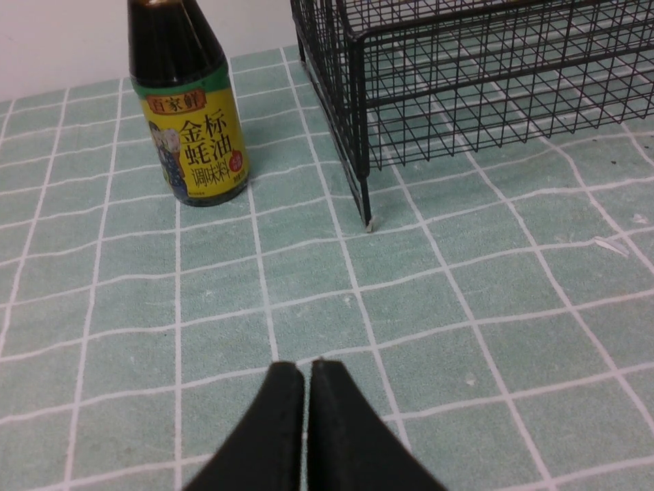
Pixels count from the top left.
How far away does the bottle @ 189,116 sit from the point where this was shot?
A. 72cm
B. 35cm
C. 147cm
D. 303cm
B
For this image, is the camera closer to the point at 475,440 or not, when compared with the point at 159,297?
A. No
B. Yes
B
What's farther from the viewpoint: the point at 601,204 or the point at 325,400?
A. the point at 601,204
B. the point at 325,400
A
